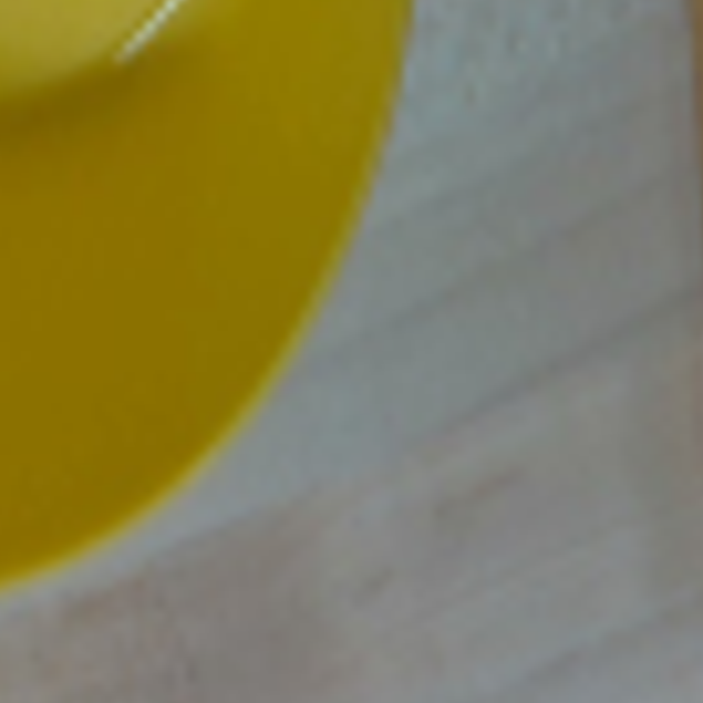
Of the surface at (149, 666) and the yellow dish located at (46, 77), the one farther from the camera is the surface at (149, 666).
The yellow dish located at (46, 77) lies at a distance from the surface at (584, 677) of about 10 centimetres.
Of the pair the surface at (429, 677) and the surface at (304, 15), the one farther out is the surface at (429, 677).
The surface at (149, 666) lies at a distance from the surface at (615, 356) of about 8 centimetres.
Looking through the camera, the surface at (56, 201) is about 14 centimetres away.
